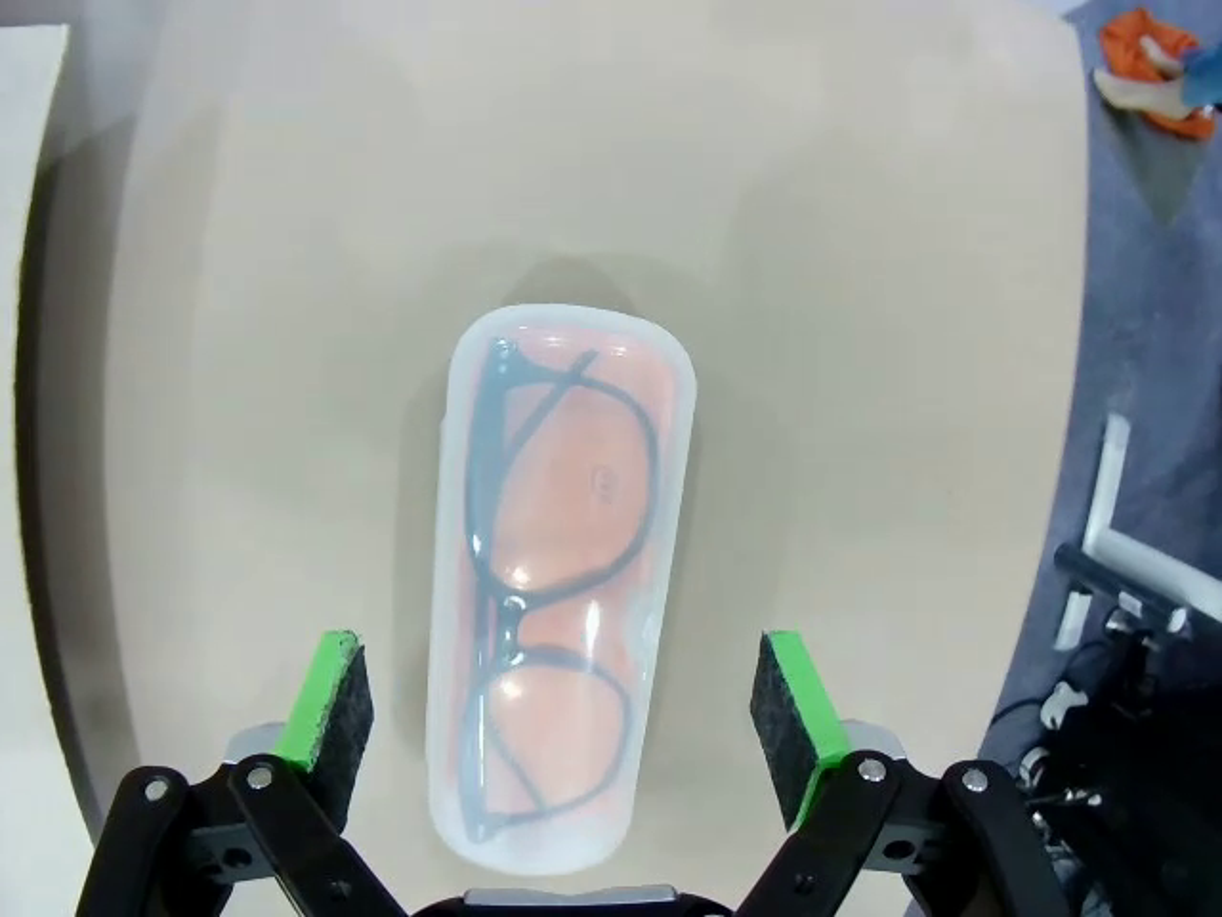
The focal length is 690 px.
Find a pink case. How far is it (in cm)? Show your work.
Position in the image: (564, 575)
Edge pixels: (433, 574), (664, 607)
Apparent size = sqrt((664 - 433)^2 + (607 - 574)^2) = 233 px
Real size: about 6.9 cm
Distance = focal length * real size / apparent size = 690 * 6.9 / 233 = 20.4 cm
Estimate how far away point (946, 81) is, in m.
0.176
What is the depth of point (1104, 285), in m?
1.099
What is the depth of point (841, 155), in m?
0.179
